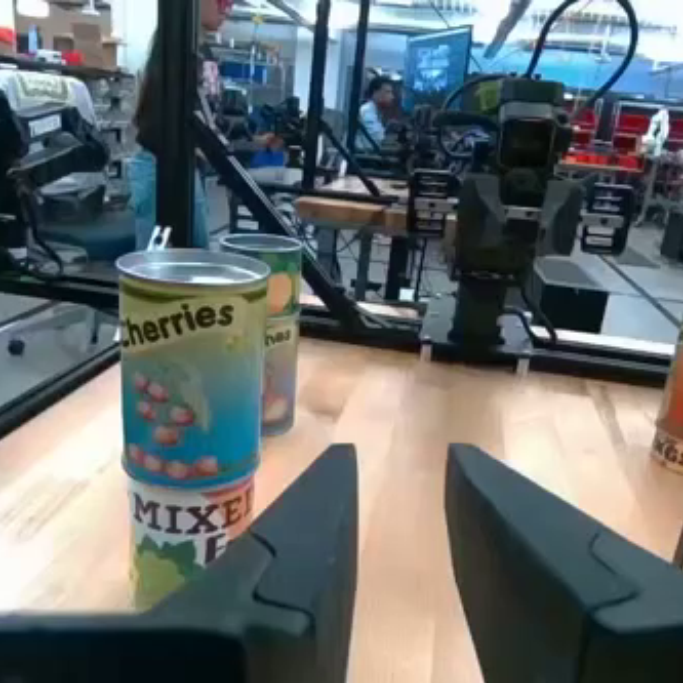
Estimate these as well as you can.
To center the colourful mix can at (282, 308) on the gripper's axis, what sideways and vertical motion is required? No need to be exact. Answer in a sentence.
Go 0.06m left and 0.08m down.
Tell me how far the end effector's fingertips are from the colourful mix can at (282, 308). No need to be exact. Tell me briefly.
0.41m away.
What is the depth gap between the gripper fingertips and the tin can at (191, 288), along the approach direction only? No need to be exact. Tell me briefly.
About 0.17m.
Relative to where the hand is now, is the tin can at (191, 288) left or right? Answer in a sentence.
It's left for the tin can at (191, 288).
